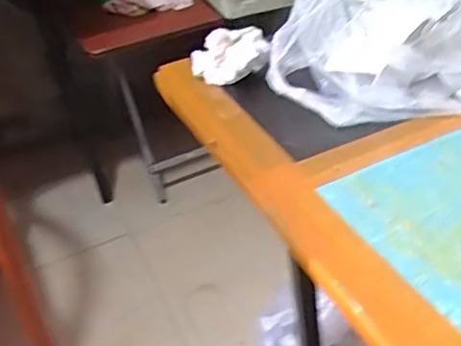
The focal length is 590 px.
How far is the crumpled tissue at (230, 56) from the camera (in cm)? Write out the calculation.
Edge pixels: (190, 56), (269, 56)
Actual span ≈ 9.5 cm
Span in the image = 269 − 190 = 79 px
Depth = focal length × actual span / span in the image = 590 × 9.5 / 79 = 70.9 cm
